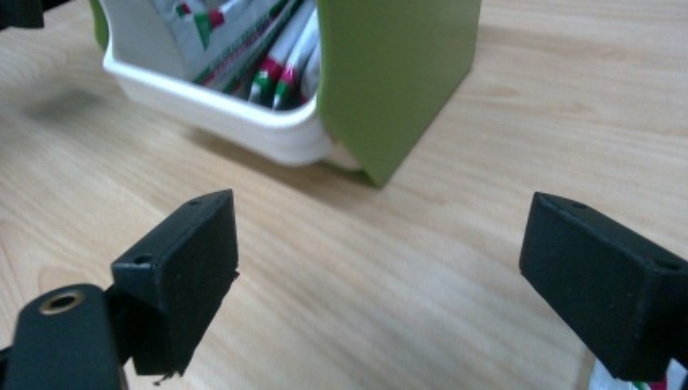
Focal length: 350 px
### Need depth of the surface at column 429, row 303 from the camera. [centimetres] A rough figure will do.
13 centimetres

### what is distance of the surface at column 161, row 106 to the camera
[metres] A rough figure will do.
0.16 metres

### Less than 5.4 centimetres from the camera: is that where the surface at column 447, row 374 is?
No

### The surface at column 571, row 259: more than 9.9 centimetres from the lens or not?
No

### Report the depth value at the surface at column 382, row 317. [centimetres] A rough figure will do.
13 centimetres

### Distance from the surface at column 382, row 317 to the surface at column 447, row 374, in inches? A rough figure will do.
1 inch

